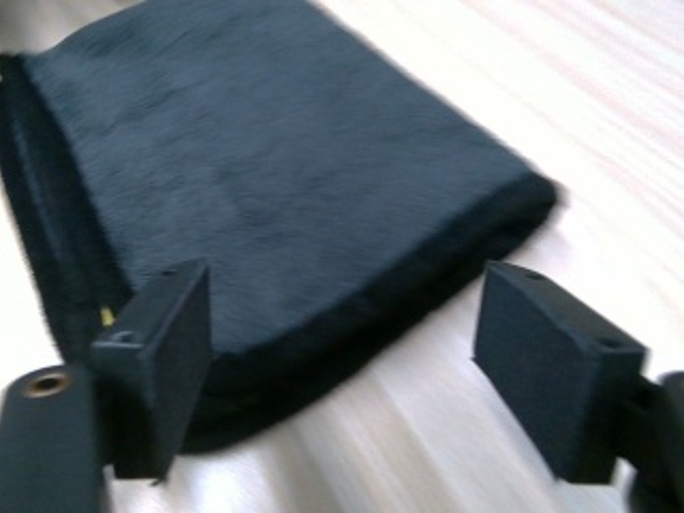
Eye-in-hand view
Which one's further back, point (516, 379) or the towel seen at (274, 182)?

the towel seen at (274, 182)

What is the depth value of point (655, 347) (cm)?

14.5 cm

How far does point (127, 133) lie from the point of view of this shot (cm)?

17.9 cm

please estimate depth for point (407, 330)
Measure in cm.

14.6 cm

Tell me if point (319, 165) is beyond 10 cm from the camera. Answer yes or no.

yes

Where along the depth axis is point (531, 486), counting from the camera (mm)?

125 mm

